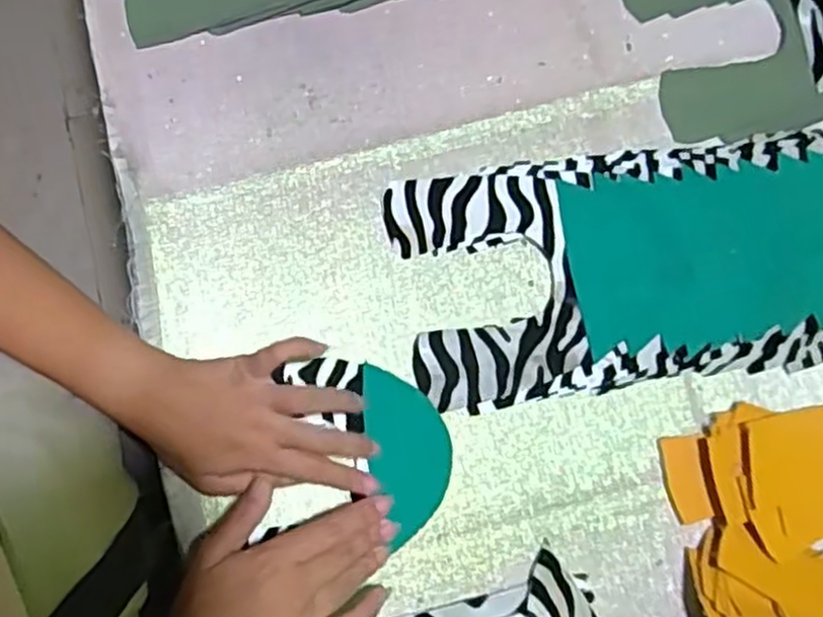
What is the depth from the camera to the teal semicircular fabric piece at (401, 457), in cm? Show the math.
Edges: (368, 365), (397, 551)
Physical size across the line of sight ≈ 11.9 cm
Size in the image = √((397 − 368)² + (551 − 365)²) = 188 px
Focal length ≈ 770 px
Depth = focal length × physical size / size in the image = 770 × 11.9 / 188 = 48.7 cm
